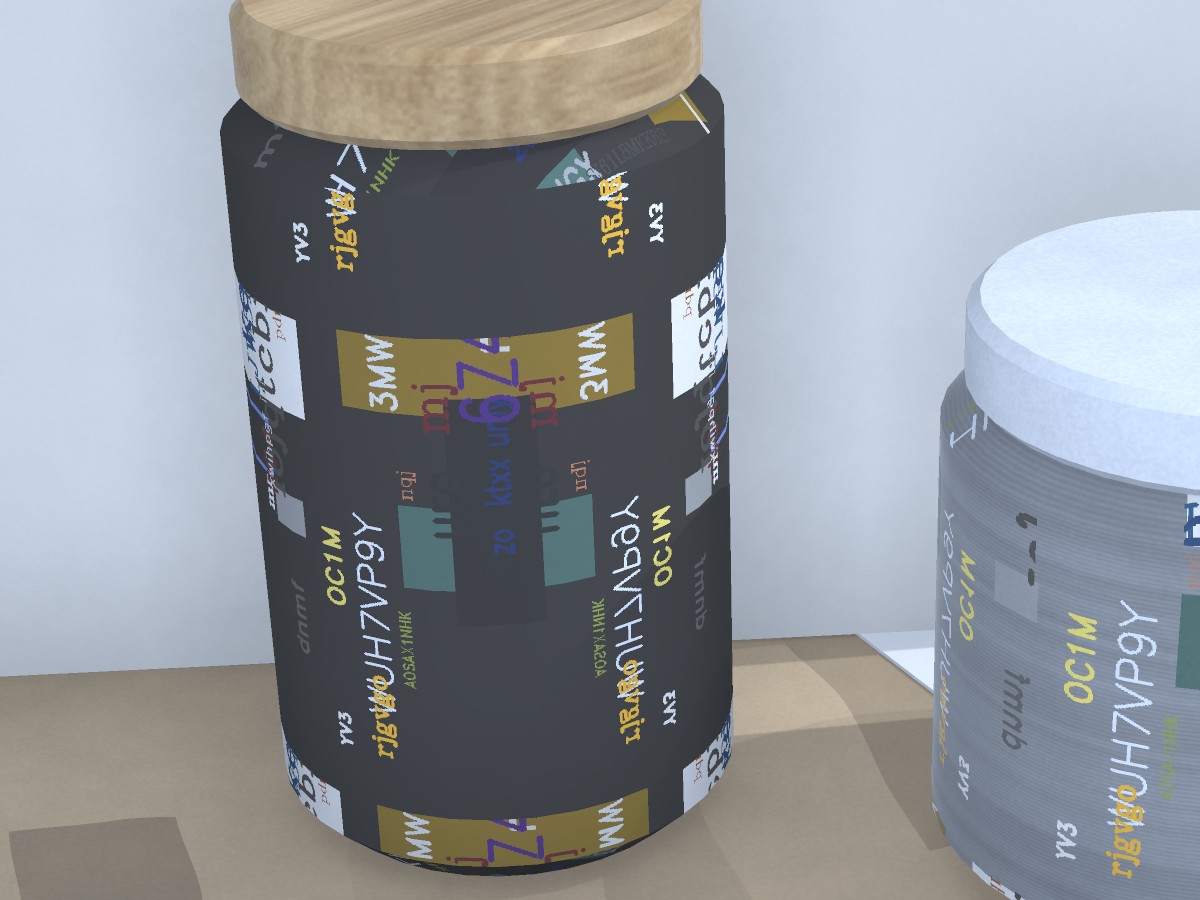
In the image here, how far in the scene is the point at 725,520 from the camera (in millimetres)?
410

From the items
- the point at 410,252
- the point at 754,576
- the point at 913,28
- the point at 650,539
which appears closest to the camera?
the point at 410,252

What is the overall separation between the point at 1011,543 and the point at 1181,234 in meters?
0.067

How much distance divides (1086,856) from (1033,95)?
135mm

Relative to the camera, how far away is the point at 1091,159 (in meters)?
0.440

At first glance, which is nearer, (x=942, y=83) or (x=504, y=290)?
(x=504, y=290)

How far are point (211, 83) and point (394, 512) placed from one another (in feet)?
0.307

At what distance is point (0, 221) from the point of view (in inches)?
17.19

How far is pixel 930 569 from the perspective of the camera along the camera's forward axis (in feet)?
1.551

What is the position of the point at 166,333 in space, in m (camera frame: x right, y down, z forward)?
(-0.077, -0.021, 0.447)

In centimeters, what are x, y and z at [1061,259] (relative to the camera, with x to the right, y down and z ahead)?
(7.2, -3.0, 39.1)

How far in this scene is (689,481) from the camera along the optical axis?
39.3 cm

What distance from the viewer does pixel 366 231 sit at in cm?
36.0

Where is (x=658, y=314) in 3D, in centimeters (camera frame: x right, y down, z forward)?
(0.9, -2.0, 37.5)

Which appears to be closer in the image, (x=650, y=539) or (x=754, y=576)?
(x=650, y=539)

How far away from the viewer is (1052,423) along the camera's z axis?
14.02 inches

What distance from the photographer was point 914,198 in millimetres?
441

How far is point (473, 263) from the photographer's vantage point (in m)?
0.359

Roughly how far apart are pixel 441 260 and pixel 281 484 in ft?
0.177

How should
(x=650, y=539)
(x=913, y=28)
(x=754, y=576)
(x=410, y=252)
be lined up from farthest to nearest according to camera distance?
(x=754, y=576) → (x=913, y=28) → (x=650, y=539) → (x=410, y=252)

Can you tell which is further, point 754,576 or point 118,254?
point 754,576

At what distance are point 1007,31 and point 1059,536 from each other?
110mm

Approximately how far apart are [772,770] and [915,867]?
0.122 ft
